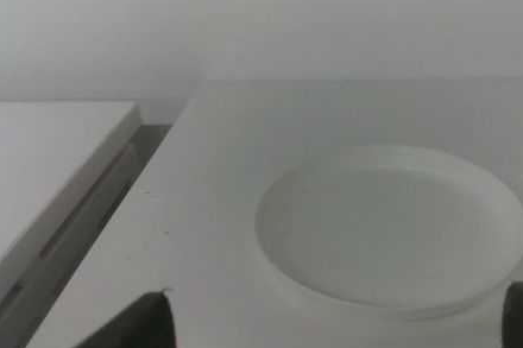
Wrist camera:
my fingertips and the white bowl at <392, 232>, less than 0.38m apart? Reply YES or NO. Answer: YES
